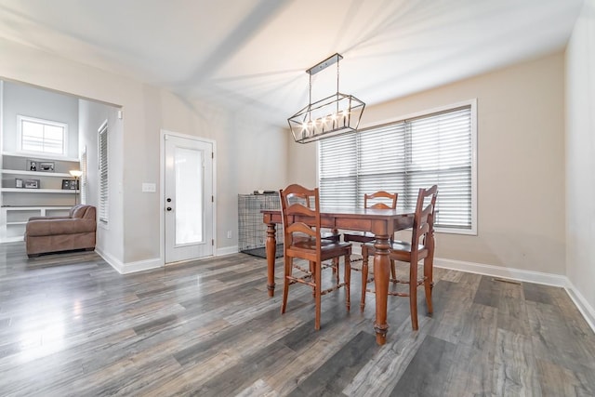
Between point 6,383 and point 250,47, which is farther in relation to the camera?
point 250,47

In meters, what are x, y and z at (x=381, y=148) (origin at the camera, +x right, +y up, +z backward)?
(1.40, 0.83, -4.11)

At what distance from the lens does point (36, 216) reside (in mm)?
6129

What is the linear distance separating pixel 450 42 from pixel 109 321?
3983mm

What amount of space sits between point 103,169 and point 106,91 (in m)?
1.64

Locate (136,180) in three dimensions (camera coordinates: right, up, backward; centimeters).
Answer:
(-220, 24, -338)

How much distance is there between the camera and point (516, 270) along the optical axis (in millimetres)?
2904

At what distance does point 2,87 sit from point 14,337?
730cm

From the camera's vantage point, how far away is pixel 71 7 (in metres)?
2.04

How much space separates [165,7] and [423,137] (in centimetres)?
342

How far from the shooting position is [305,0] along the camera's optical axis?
1.96 meters

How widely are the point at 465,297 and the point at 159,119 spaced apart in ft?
14.3

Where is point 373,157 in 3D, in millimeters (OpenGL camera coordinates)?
(1290, 697, -4215)

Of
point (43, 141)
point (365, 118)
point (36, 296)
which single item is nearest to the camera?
point (36, 296)

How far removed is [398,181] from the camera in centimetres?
392

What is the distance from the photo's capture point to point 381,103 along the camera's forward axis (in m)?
4.04

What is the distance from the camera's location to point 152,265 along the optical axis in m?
3.47

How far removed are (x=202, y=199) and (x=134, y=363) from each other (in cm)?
285

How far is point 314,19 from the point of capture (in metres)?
2.18

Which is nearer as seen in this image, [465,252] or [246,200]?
[465,252]

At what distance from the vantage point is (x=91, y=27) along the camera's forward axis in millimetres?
2266

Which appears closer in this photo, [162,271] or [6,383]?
[6,383]

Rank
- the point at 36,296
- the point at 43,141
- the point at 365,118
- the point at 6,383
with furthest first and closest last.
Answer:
the point at 43,141 → the point at 365,118 → the point at 36,296 → the point at 6,383
